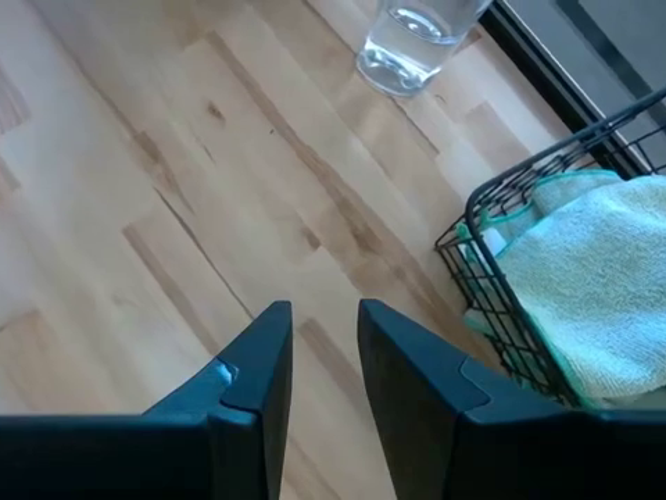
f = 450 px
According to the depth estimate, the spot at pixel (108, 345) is 13.8 in from the camera.
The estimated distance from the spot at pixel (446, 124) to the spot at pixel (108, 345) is 14.3 in.
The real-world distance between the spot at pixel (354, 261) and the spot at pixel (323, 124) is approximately 5.1 in.
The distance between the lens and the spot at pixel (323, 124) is 16.5 in.
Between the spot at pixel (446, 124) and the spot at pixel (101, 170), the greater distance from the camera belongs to the spot at pixel (446, 124).
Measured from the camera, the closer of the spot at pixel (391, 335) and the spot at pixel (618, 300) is the spot at pixel (391, 335).
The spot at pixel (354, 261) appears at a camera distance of 15.8 in.
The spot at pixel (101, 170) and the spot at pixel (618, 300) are 15.8 in apart.
